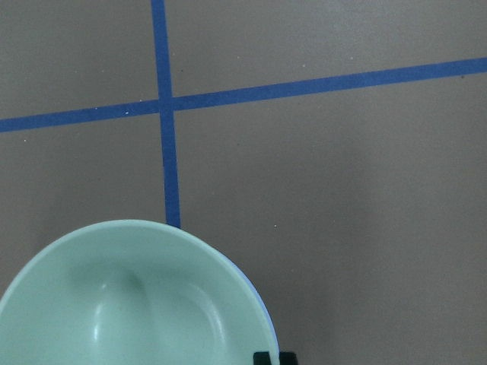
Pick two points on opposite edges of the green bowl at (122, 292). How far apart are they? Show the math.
Actual size ≈ 12.3 cm
Edges: (5, 292), (256, 292)
Size in pixels = 256 - 5 = 251 px
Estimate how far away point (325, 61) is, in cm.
23.7
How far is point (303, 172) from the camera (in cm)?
23.1
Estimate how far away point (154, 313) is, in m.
0.20
